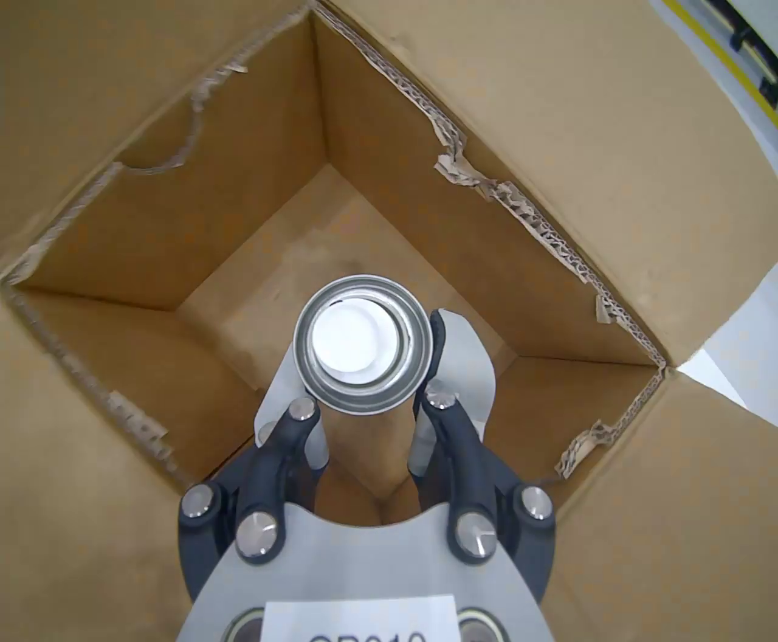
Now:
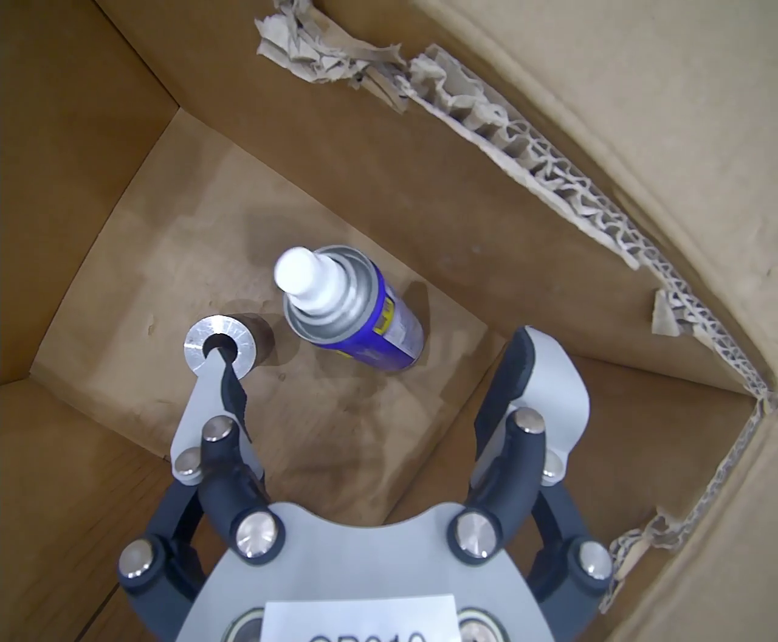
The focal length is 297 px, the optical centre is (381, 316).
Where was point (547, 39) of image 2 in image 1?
[553, 186]
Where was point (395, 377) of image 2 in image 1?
hidden
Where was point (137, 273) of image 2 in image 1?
[276, 258]
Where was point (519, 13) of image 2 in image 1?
[544, 175]
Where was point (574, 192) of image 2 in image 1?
[558, 245]
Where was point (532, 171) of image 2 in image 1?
[541, 234]
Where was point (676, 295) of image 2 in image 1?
[605, 299]
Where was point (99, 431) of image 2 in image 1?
[220, 359]
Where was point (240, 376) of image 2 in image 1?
hidden
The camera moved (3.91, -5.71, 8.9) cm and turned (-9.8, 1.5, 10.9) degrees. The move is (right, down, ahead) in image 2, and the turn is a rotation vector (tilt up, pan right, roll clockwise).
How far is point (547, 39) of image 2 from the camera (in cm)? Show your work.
Same point in image 1: (553, 186)
Lens distortion: too large to triangulate
Depth by eye ≈ 5.7 cm
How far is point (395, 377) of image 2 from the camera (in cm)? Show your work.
Same point in image 1: hidden, so can't triangulate
Depth by eye ≈ 22.4 cm
